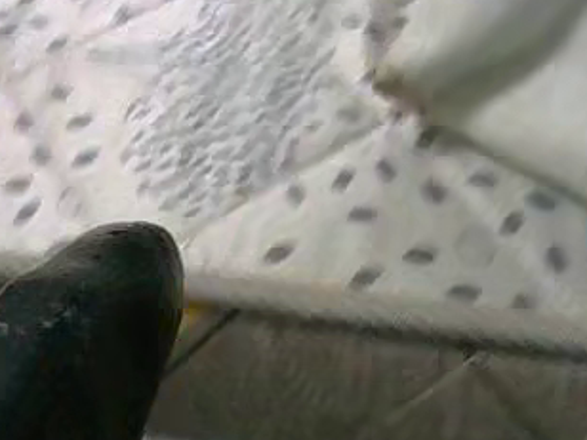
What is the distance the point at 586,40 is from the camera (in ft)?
0.713

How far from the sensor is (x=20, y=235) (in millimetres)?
258

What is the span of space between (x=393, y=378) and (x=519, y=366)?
37 mm

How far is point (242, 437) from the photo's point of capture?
0.257 m

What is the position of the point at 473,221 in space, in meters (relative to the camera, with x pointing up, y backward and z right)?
(-0.001, -0.231, 0.055)

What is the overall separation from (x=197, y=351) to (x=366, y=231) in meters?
0.063

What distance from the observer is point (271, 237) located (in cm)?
24.1

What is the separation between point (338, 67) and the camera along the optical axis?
27.2cm

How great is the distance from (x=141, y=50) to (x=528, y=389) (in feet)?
0.598

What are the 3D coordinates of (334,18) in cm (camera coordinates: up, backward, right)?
(7.4, -28.6, 1.5)

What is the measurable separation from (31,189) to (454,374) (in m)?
0.151

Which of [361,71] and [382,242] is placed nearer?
[382,242]

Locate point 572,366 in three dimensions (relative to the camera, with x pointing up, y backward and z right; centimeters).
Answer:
(-4.1, -20.8, 7.7)

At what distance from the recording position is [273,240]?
240mm

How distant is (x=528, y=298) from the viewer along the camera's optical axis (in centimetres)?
21.6

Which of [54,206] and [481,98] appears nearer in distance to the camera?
[481,98]

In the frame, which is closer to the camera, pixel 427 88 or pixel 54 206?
pixel 427 88

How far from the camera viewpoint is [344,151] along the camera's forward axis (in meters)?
0.253

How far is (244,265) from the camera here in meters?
0.237

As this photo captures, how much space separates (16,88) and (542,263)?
197 mm

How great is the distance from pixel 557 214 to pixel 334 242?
0.068 meters
